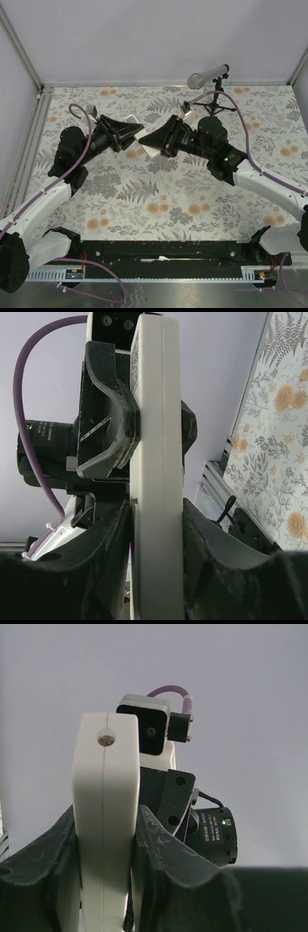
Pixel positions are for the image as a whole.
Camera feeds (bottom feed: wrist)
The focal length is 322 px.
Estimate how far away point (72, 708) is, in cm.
81.2
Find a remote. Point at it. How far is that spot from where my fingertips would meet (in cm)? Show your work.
Where the fingertips would meet: pixel (111, 810), depth ≈ 14.9 cm
Remote: pixel (105, 781), depth ≈ 9.5 cm
Ahead = object depth − fingertip depth = 9.5 − 14.9 = -5.4 cm
Right of the fingertips ≈ -0.1 cm
Down from the fingertips ≈ -1.5 cm
Total distance = √(ahead² + right² + down²) = √((-5.4)² + (-0.1)² + (-1.5)²) = 5.6 cm
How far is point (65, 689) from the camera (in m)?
0.805
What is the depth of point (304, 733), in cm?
80.1
